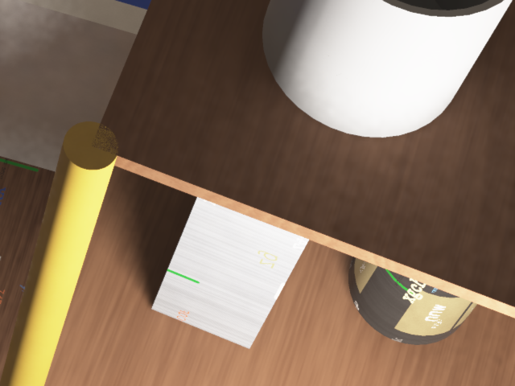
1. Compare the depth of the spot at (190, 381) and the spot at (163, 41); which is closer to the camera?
spot at (163, 41)
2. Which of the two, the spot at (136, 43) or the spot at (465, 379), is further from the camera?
spot at (465, 379)
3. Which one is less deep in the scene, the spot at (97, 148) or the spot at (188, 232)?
spot at (97, 148)
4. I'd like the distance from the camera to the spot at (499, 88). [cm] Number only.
79.9
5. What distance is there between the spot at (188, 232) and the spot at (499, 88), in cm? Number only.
20.1
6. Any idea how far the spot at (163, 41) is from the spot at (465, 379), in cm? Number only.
34.5
